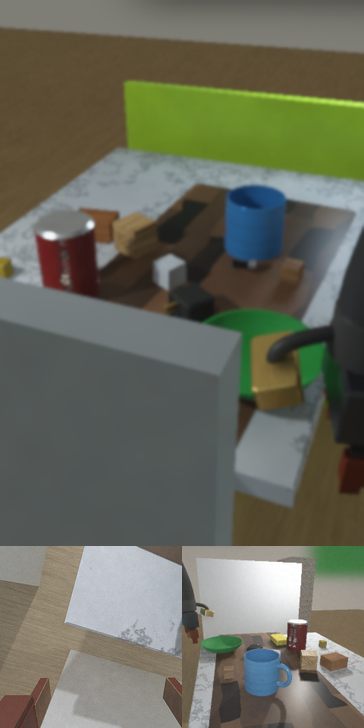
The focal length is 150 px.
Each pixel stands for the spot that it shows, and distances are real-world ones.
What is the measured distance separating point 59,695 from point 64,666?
0.560 ft

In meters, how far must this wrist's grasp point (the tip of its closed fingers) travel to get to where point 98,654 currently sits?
0.693

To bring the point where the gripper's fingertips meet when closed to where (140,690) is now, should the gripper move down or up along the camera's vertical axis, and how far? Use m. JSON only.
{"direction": "down", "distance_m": 0.181}

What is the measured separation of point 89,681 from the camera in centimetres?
55.0

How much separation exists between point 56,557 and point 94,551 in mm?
668

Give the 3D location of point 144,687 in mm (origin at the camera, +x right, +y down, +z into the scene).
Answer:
(231, 217, 637)

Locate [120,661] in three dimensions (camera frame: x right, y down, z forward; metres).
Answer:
(0.160, 0.133, 0.806)

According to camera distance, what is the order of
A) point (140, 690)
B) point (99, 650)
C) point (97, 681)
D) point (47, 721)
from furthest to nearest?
point (99, 650) → point (140, 690) → point (97, 681) → point (47, 721)

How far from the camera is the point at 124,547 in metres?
0.095

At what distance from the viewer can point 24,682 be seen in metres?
0.843

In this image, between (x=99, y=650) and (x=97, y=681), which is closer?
(x=97, y=681)

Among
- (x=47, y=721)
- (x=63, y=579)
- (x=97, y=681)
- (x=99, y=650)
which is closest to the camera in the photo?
(x=47, y=721)

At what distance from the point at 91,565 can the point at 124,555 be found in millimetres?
22

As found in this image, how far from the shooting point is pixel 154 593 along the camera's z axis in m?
0.102

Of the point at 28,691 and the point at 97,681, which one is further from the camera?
the point at 28,691

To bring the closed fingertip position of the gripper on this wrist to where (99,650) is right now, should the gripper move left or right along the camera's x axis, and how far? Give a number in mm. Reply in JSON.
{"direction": "right", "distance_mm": 33}

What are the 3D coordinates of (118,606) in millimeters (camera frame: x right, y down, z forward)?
(20, -21, 105)

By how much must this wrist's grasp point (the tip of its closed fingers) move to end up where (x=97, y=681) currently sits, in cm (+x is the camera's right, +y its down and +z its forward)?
(1.3, 13.4, 46.0)

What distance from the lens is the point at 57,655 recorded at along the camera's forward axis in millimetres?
798

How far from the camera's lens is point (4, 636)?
771mm

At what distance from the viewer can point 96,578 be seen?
0.100 metres

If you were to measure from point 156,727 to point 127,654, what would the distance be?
401mm

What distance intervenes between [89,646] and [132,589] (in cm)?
68.7

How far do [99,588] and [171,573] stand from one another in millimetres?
48

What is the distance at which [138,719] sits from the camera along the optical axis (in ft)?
1.444

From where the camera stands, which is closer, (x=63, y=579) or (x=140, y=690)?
(x=140, y=690)

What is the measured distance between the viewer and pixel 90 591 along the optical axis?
102 millimetres
